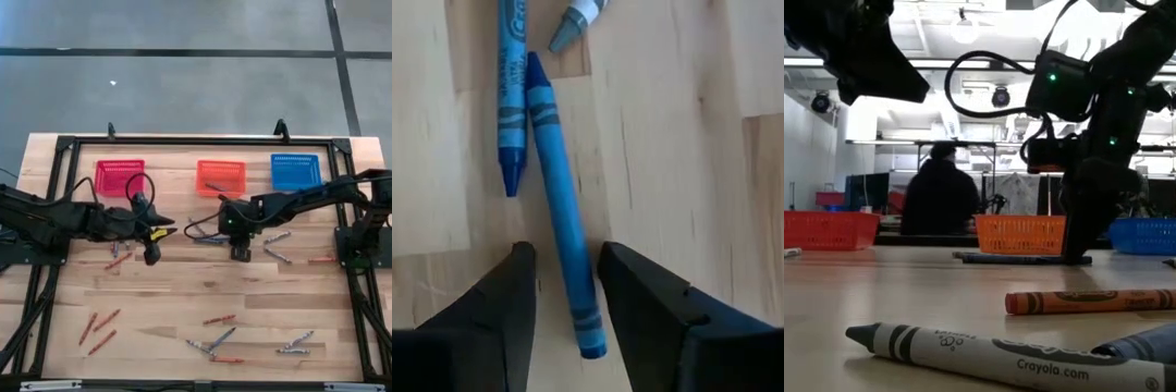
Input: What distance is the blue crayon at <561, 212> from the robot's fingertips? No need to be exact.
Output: approx. 2 cm
